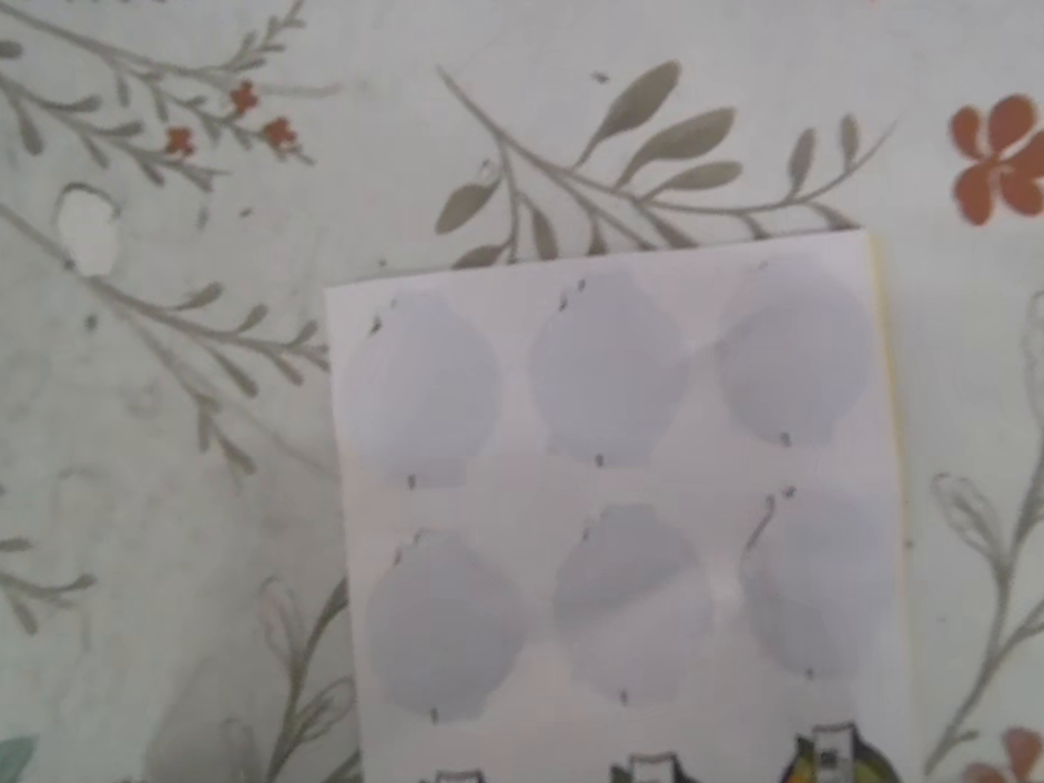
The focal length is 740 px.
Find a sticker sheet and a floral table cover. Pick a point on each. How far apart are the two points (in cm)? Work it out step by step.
Sticker sheet: pixel (620, 431), depth ≈ 9.5 cm
Floral table cover: pixel (7, 58), depth ≈ 9.7 cm
Offset in the image plane ≈ 9.2 cm
Depth offset = 9.7 − 9.5 = 0.2 cm
Distance = √(offset in the image plane² + depth offset²) = √(9.2² + 0.2²) = 9.2 cm
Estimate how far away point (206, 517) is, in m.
0.096
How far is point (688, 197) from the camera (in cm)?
9.6
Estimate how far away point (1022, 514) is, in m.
0.095
